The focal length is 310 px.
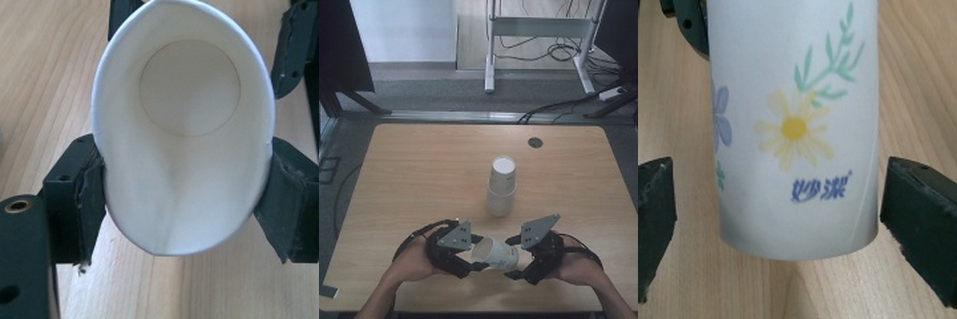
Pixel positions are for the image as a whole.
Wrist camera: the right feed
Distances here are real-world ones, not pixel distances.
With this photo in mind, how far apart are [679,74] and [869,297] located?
18.9 cm

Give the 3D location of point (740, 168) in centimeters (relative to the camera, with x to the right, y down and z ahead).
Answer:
(-1.9, 0.3, 10.1)

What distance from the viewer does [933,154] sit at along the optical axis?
20.5 centimetres

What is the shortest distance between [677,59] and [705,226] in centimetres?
13.3

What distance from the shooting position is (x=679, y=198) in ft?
0.566

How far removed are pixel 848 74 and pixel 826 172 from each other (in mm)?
27

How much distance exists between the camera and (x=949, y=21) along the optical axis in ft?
0.876

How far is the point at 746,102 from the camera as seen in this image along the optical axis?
0.294ft

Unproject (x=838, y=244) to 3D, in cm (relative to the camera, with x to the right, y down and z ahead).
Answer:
(1.3, 2.9, 10.6)

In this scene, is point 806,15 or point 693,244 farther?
point 693,244

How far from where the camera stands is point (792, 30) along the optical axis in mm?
85

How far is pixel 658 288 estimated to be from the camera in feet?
0.491

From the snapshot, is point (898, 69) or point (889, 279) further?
point (898, 69)

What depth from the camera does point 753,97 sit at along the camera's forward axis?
3.19 inches

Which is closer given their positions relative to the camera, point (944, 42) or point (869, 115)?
point (869, 115)

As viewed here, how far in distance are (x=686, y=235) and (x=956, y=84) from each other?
0.695 ft

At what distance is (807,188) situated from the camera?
0.084 m

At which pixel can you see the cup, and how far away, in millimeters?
[795,122], 78 millimeters
